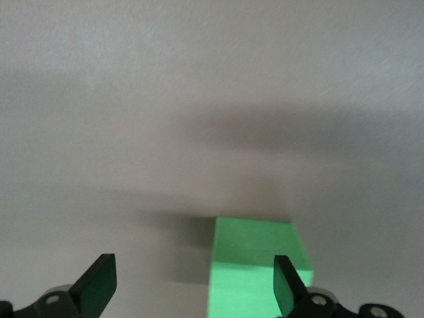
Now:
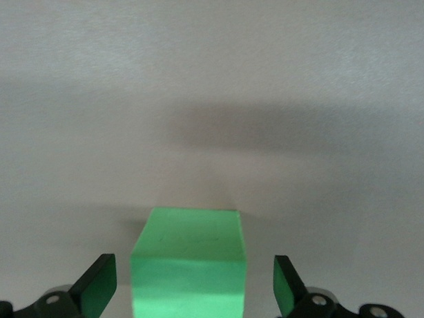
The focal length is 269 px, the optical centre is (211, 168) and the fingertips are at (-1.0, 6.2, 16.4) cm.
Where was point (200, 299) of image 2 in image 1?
[267, 300]
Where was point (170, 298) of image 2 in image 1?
[242, 298]
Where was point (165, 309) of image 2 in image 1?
[236, 307]
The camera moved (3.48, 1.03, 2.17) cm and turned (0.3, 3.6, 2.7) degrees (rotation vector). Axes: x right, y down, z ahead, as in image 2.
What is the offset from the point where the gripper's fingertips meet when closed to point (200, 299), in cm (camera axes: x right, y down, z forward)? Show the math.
Match in image 1: (267, 300)
Lens distortion: small
Corrected for the turn = (267, 300) rotated by (-0.3, -3.6, -2.7) degrees = (256, 298)
Disparity in x = 256 - 200 = 56 px
Pixels from centre = 256 - 211 = 45 px
Depth = (focal length · move right - pixels from centre · move ahead) / disparity = (269 · 3.48 - 45 · 2.17) / 56 = (936.12 - 97.65) / 56 = 838.47 / 56 = 15.0 cm
Right of the camera = (x - centre x) · depth / focal length = (200 - 211) · 15.0 / 269 = -0.6 cm
Down from the camera = (y - centre y) · depth / focal length = (299 - 168) · 15.0 / 269 = 7.3 cm
From the fingertips = (right, down, depth) - fingertips = (-0.6, 7.3, 15.0) - (-1.0, 6.2, 16.4) = (0.4, 1.1, -1.4) cm
Between the fingers? maybe
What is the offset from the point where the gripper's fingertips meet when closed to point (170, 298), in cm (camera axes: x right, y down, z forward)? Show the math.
Match in image 1: (242, 298)
Lens distortion: small
Corrected for the turn = (242, 298) rotated by (-0.3, -3.6, -2.7) degrees = (231, 298)
Disparity in x = 231 - 170 = 61 px
Pixels from centre = 231 - 211 = 20 px
Depth = (focal length · move right - pixels from centre · move ahead) / disparity = (269 · 3.48 - 20 · 2.17) / 61 = (936.12 - 43.4) / 61 = 892.72 / 61 = 14.6 cm
Right of the camera = (x - centre x) · depth / focal length = (170 - 211) · 14.6 / 269 = -2.2 cm
Down from the camera = (y - centre y) · depth / focal length = (298 - 168) · 14.6 / 269 = 7.1 cm
From the fingertips = (right, down, depth) - fingertips = (-2.2, 7.1, 14.6) - (-1.0, 6.2, 16.4) = (-1.2, 0.9, -1.8) cm
Between the fingers? yes
